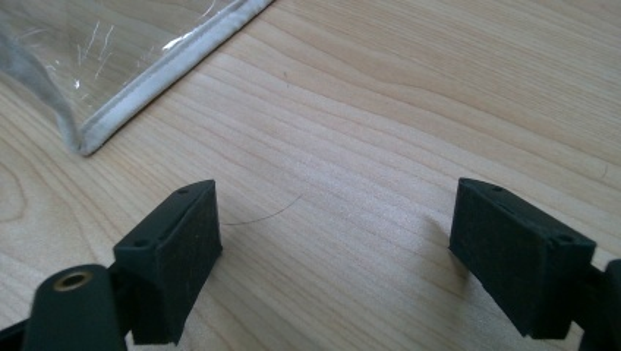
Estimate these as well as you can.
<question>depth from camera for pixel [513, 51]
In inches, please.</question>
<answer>Roughly 6.0 inches.</answer>
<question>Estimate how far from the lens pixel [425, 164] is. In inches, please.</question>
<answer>Roughly 4.9 inches.</answer>
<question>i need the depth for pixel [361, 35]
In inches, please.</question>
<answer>Roughly 6.2 inches.</answer>
